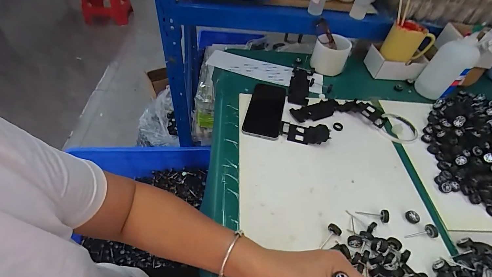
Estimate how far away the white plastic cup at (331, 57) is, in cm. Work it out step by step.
Edge pixels: (337, 34), (323, 75)
Actual span: about 11.4 cm
Apparent span = sqrt((337 - 323)^2 + (75 - 34)^2) = 43 px
Focal length: about 250 px
Distance = focal length * actual span / apparent span = 250 * 11.4 / 43 = 66.3 cm
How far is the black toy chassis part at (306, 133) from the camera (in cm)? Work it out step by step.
Edge pixels: (280, 131), (329, 135)
Actual span: about 10.0 cm
Apparent span = sqrt((329 - 280)^2 + (135 - 131)^2) = 49 px
Distance = focal length * actual span / apparent span = 250 * 10.0 / 49 = 51.0 cm
